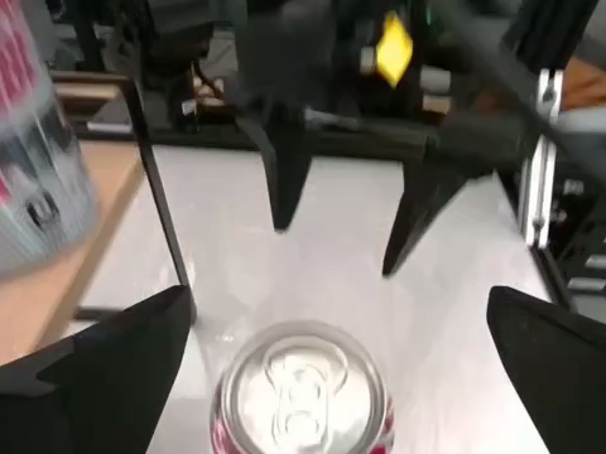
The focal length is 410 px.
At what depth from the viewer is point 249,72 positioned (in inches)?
6.91

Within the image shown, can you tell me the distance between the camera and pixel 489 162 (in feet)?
0.570

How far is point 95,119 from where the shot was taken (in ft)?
1.503

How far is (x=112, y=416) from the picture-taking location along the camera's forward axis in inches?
2.78

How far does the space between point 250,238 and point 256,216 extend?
30mm

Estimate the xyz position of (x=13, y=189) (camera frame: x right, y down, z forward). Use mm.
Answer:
(-82, -11, 114)

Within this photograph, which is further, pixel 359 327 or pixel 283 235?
pixel 283 235

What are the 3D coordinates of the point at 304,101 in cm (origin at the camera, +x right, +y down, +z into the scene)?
(0.1, -5.4, 17.5)

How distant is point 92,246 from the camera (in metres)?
0.144

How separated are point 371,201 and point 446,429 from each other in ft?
0.695

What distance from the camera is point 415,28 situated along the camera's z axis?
7.00 inches

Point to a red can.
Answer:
(302, 391)

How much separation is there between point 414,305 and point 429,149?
15.1 centimetres

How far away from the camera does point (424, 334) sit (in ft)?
0.954

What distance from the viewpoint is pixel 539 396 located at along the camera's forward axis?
8.6 centimetres

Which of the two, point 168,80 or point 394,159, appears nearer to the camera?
point 168,80

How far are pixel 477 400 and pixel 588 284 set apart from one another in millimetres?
372
